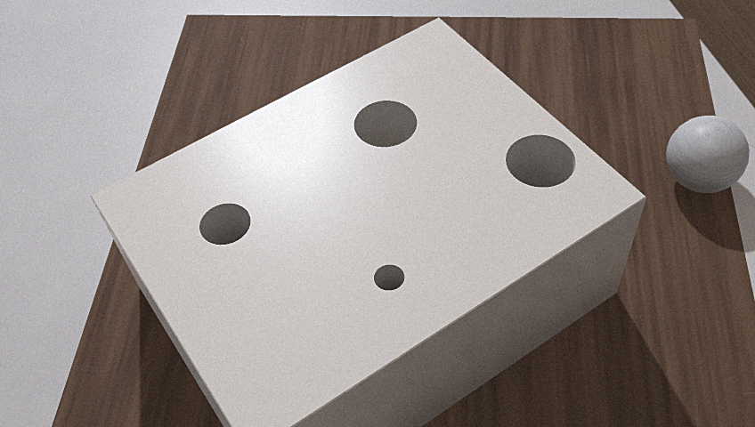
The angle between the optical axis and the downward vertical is 37 deg.
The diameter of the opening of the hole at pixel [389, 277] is 1.2 cm.
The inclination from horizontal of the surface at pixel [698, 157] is 52 deg.
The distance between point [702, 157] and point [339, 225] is 19.0 cm.
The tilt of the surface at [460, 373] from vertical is 0 deg.
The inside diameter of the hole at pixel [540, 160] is 3.0 cm.
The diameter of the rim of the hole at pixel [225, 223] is 2.2 cm.
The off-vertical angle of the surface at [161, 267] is 90 deg.
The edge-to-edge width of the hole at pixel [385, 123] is 2.9 cm.
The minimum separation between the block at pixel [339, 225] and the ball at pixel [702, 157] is 6.4 cm.
